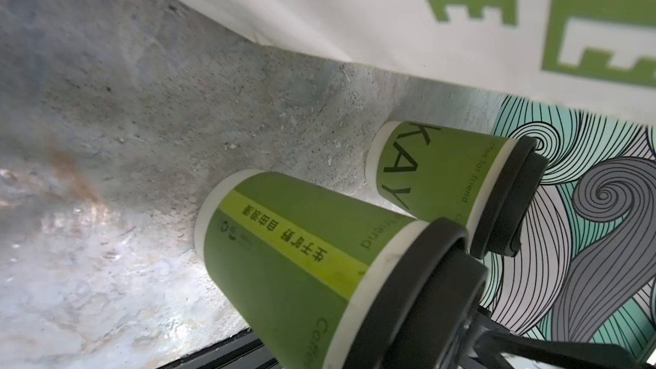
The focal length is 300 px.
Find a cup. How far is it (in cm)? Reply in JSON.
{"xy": [467, 177], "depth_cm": 20.8}
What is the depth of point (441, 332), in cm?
8.8
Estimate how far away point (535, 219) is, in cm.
62.9
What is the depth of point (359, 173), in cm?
24.9
